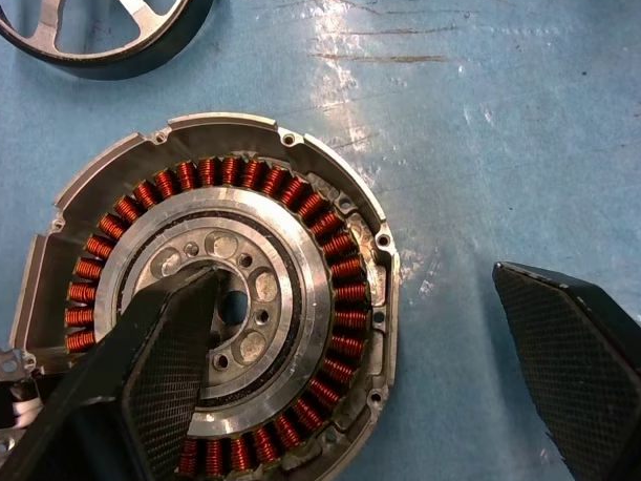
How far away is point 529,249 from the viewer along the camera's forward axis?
11.8cm

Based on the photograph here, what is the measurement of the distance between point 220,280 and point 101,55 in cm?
9.2

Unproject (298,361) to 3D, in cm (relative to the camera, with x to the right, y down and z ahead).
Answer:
(-0.5, 2.9, 9.9)

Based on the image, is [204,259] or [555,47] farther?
[555,47]

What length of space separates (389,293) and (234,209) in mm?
45

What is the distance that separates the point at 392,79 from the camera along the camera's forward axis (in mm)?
136

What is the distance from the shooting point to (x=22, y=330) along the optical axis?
0.336ft

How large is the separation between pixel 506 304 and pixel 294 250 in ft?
0.17

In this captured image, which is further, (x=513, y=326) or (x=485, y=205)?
(x=485, y=205)

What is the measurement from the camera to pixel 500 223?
0.397 feet

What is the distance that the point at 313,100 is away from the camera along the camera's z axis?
0.14m

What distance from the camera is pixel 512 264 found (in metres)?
0.10

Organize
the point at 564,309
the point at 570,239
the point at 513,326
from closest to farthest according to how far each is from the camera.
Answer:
the point at 564,309
the point at 513,326
the point at 570,239

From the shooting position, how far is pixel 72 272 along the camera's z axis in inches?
4.48

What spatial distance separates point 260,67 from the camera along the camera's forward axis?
14.4 cm

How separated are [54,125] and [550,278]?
169mm

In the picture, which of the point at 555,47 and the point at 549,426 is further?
the point at 555,47

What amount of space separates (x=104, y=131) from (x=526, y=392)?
0.16m

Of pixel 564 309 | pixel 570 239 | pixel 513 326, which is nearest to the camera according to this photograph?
pixel 564 309

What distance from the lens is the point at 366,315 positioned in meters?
0.10

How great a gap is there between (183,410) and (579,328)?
0.240ft

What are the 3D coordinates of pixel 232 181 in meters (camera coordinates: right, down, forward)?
(-0.024, -0.016, 0.111)

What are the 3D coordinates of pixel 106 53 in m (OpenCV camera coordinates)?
(-0.072, -0.063, 0.137)
